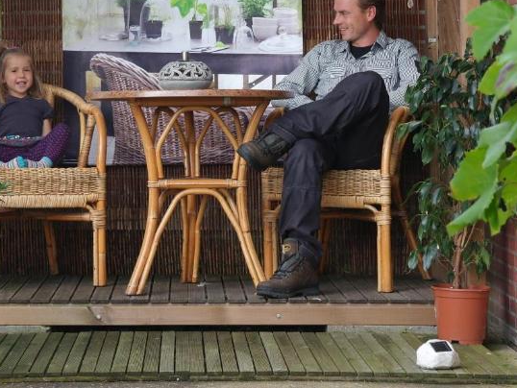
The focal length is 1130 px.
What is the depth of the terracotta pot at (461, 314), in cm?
419.9
